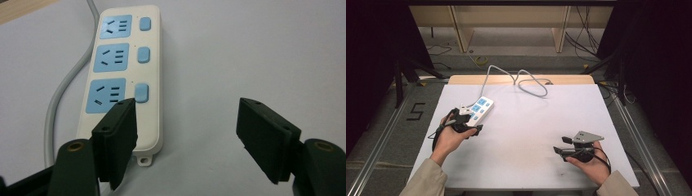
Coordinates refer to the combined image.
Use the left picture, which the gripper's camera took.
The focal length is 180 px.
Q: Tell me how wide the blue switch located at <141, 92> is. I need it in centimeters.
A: 1.2 cm.
